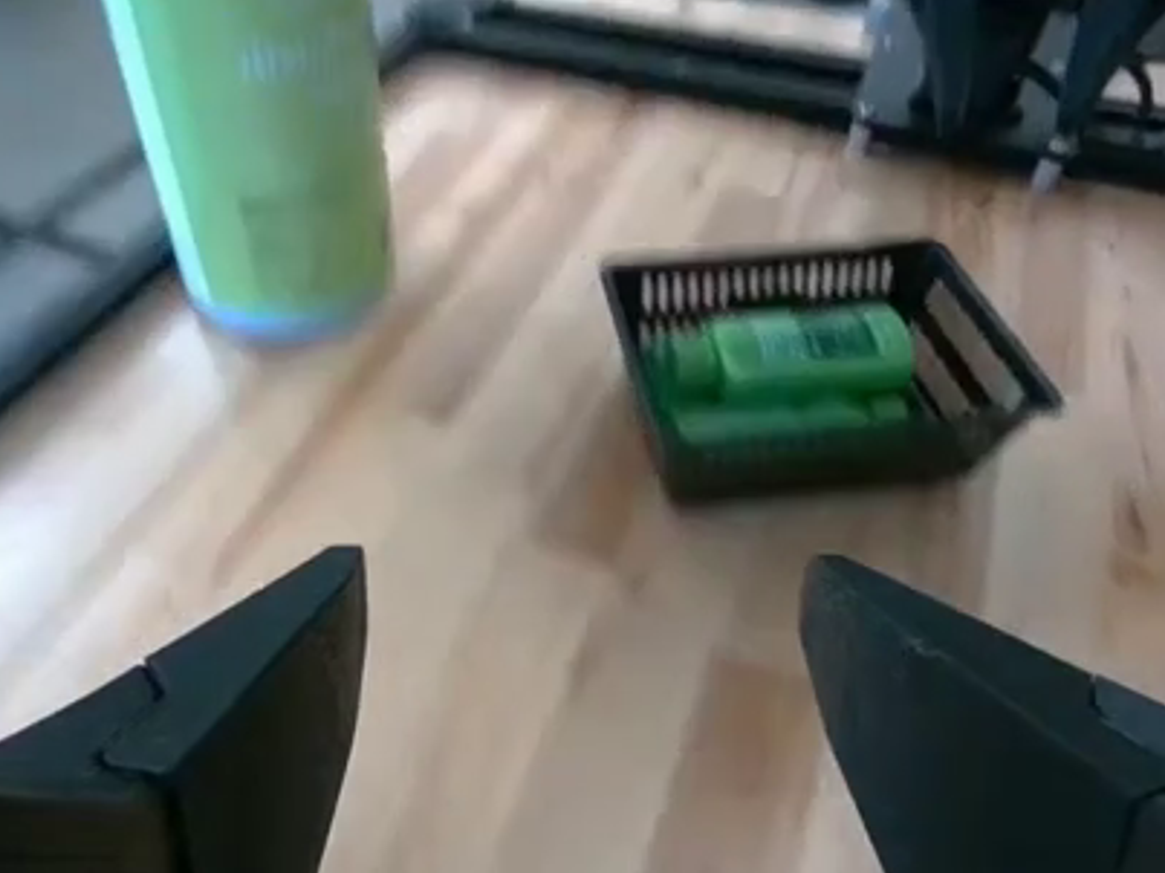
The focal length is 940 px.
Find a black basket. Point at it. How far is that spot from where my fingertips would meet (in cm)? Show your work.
Where the fingertips would meet: at (587, 611), depth ≈ 11.0 cm
Black basket: at (987, 391), depth ≈ 37.8 cm
Forward = object depth - fingertip depth = 37.8 - 11.0 = 26.8 cm
Right of the fingertips ≈ 18.8 cm
Down from the fingertips ≈ -4.2 cm
Straight-line distance = sqrt(forward^2 + right^2 + down^2) = sqrt(26.8^2 + 18.8^2 + (-4.2)^2) = 33.0 cm
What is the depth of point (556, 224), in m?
0.527
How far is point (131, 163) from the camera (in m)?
2.394
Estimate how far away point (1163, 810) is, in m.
0.055
